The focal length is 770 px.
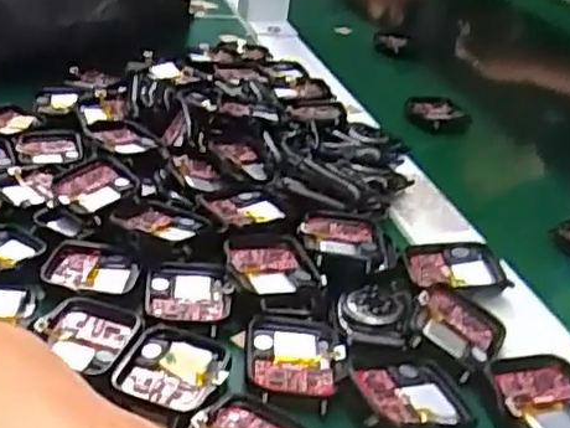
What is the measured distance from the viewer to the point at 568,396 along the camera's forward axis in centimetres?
30.6

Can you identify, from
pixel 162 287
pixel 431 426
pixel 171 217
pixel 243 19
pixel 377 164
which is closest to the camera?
pixel 431 426

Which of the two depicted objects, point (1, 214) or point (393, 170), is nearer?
point (1, 214)

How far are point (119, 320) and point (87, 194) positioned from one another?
95 millimetres

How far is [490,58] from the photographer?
1.78 meters

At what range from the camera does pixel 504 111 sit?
1481 mm

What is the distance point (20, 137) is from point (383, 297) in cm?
23.2

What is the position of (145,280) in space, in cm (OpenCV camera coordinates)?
(-6.1, 2.9, 33.5)

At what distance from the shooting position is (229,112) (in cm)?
45.5

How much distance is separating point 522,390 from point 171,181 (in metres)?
0.19

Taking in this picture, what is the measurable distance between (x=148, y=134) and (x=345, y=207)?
0.426 feet

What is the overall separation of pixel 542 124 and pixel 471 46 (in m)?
0.32

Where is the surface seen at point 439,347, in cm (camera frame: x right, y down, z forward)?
(6.0, 5.3, 31.7)

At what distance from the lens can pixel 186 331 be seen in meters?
0.31

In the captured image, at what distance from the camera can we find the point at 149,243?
348 millimetres

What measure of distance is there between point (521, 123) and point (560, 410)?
49.91 inches

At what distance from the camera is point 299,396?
28.5cm

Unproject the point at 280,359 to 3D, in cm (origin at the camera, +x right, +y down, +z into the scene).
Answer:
(-0.2, 5.7, 30.4)

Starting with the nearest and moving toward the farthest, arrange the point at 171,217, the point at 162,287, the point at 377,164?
the point at 162,287
the point at 171,217
the point at 377,164

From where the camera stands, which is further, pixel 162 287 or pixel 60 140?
pixel 60 140

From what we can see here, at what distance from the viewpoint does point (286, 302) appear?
323 millimetres

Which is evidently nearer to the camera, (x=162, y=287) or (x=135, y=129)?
(x=162, y=287)

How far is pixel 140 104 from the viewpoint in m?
0.47
